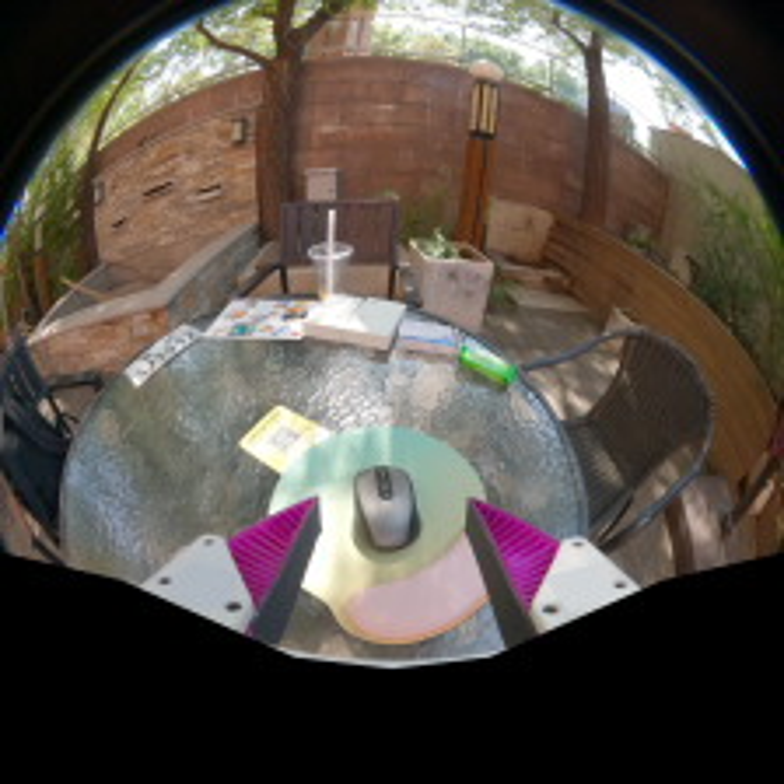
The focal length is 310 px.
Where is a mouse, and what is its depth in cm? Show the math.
Pixel: (386, 502)
Edge pixels: (360, 512), (415, 501)
Size in the image = √((415 − 360)² + (512 − 501)²) = 56 px
Actual size ≈ 5.0 cm
Depth = focal length × actual size / size in the image = 310 × 5.0 / 56 = 27.7 cm
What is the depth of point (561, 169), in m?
2.49
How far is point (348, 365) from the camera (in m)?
0.46
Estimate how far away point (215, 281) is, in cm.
185.8
